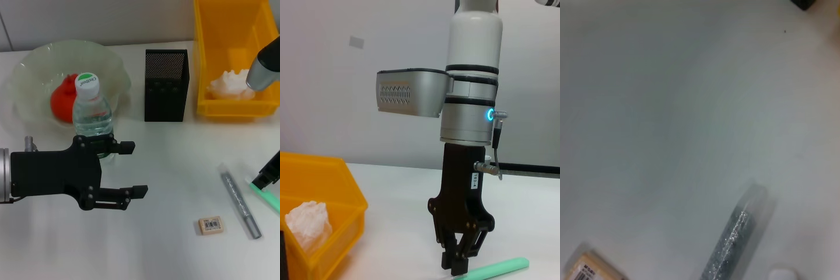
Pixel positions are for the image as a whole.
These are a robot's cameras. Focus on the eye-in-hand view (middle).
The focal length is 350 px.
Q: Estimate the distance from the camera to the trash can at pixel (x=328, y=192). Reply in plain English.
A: It's about 46.2 centimeters away.
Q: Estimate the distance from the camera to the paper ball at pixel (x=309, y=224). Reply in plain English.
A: It's about 41.0 centimeters away.
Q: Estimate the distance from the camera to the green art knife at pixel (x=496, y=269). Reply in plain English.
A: It's about 42.3 centimeters away.
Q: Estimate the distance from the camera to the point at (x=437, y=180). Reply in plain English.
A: It's about 70.2 centimeters away.
